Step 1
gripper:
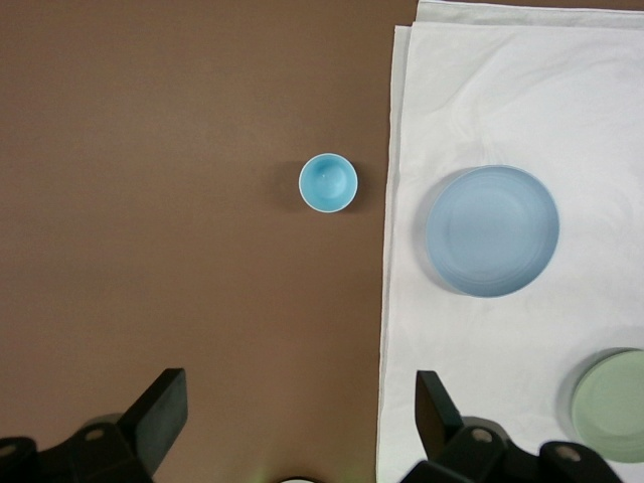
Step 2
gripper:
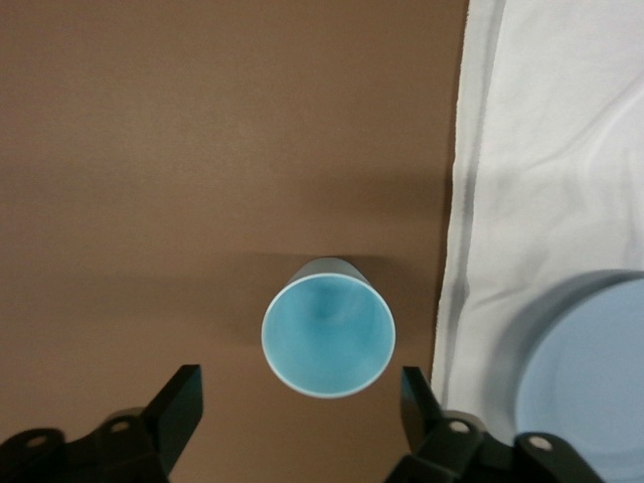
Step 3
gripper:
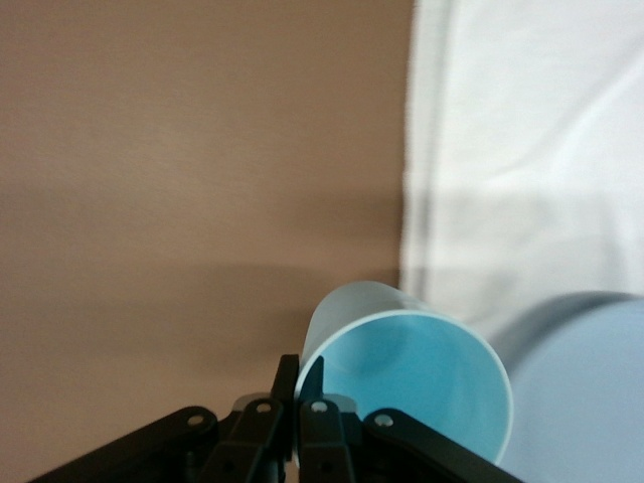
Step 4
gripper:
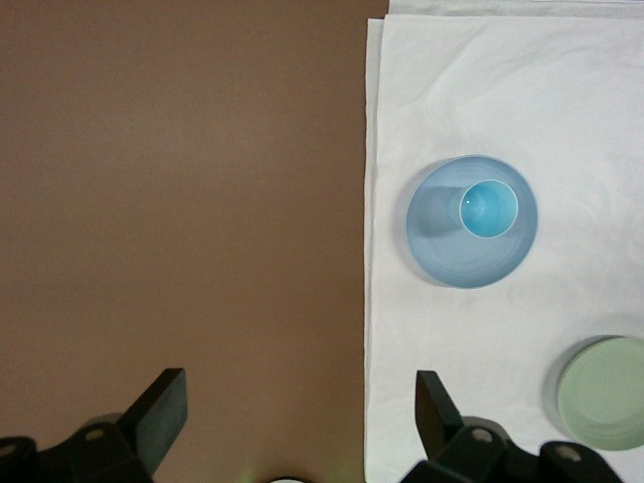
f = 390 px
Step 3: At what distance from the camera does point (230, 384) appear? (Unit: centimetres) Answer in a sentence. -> I'd say 25.6cm.
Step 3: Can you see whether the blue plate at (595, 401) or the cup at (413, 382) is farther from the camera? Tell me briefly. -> the blue plate
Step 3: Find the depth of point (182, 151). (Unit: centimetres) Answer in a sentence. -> That's 23.5cm.
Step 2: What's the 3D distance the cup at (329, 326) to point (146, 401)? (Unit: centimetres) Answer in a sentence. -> I get 16.5cm.
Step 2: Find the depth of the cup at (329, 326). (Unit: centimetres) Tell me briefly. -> Close to 30.4cm.
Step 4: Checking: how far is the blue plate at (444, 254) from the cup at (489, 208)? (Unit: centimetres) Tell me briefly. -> About 9.3cm.
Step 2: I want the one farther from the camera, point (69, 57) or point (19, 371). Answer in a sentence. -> Point (19, 371) is the more distant one.
